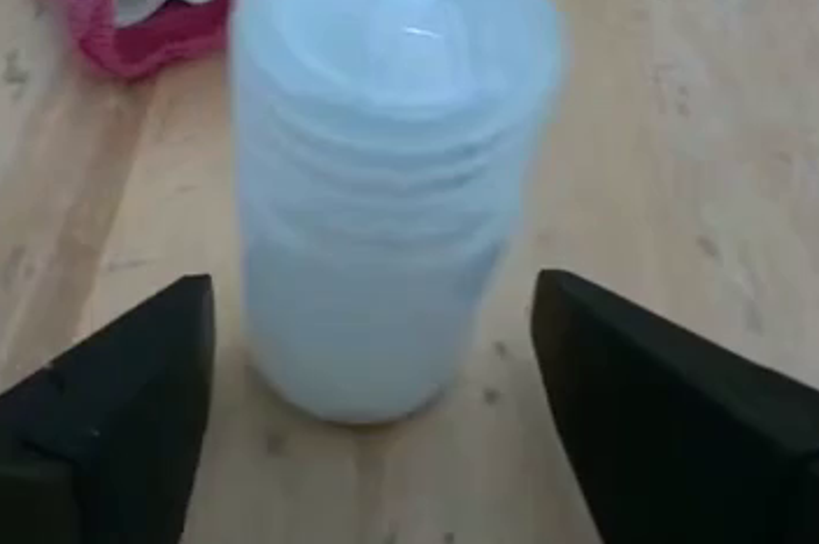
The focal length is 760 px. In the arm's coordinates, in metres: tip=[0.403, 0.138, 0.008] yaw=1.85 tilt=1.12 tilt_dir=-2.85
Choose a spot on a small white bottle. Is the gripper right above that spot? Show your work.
Small white bottle: pixel (389, 156)
Going straight down, the gripper lands at: (371, 304)
Offset right in the picture ≈ -0.001 m
Offset up in the picture ≈ -0.014 m (measured in the arm's xy plane; from this camera angle, the point appears above the landing spot)
Picture right, in the arm's axes = (cos(yaw), sin(yaw)) = (cos(1.85), sin(1.85)) = (-0.276, 0.961)
Picture up, in the arm's axes = (-sin(yaw), cos(yaw)) = (-0.961, -0.276)
Move = offset right × picture right + offset up × picture up = -0.001 × (-0.276, 0.961) + (-0.014) × (-0.961, -0.276) = (0.014, 0.003) m
Target = tip + move = (0.403, 0.138) + (0.014, 0.003) = (0.417, 0.141) m
Distance to move = √(0.014² + 0.003²) = 0.014 m
Lined up (within 0.02 m)? 0.014 < 0.02, so yes
